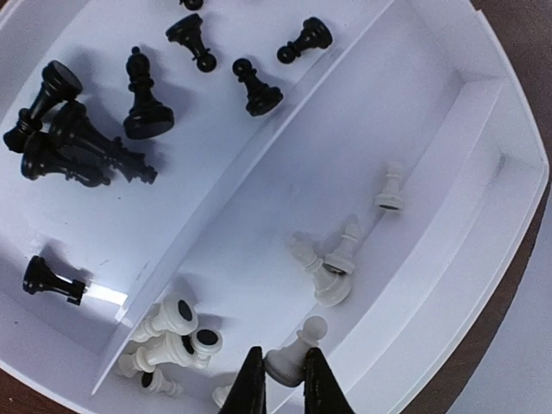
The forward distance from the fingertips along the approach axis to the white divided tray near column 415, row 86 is 9.6 cm.
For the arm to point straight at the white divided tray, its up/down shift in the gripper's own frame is 9.0 cm up.
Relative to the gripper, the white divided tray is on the right.
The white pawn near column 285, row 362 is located 1.2 cm from the end effector's fingertips.
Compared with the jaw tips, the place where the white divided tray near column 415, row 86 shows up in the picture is higher.
